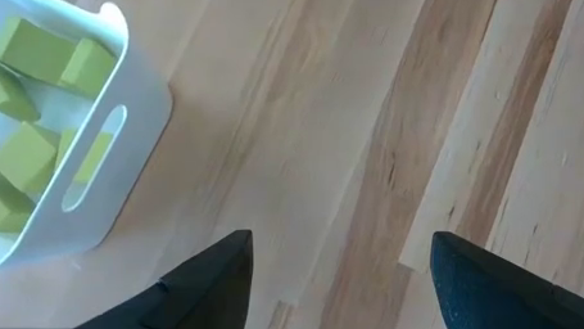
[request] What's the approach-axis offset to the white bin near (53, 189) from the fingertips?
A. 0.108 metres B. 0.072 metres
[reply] B. 0.072 metres
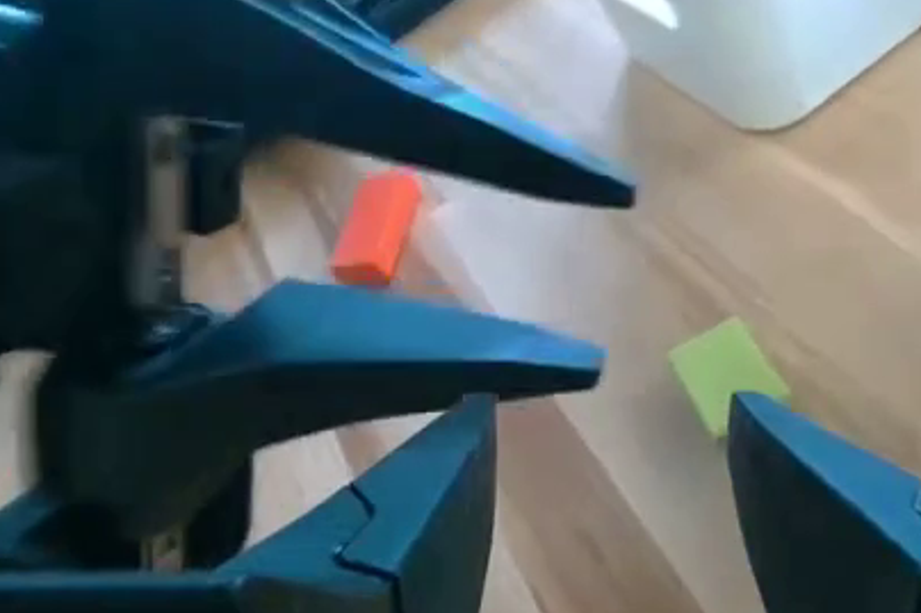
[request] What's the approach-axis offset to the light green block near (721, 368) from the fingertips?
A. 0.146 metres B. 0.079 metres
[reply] A. 0.146 metres
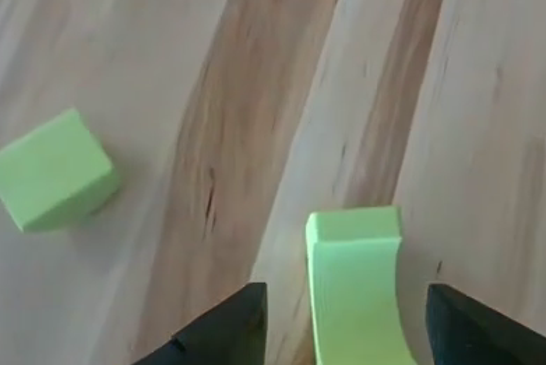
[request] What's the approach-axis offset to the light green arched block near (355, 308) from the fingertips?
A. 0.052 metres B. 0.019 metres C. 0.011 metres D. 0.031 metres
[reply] D. 0.031 metres
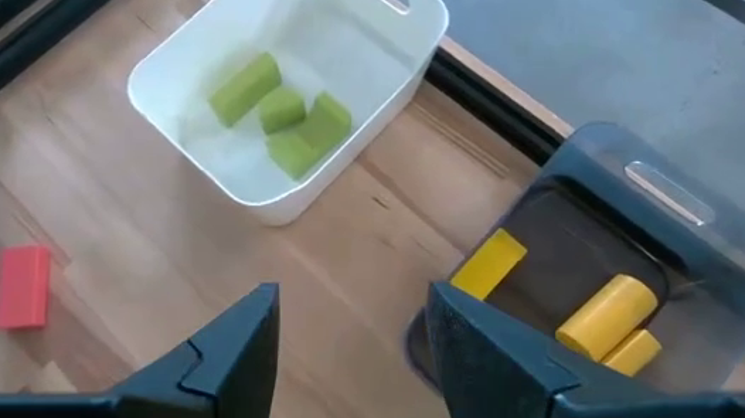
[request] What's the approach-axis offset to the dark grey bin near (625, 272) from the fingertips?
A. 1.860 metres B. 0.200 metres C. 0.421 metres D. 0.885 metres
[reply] B. 0.200 metres
